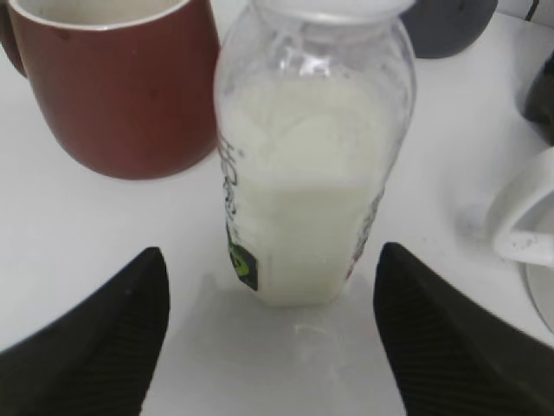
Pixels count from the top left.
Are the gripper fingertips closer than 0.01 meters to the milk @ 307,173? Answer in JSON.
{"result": false}
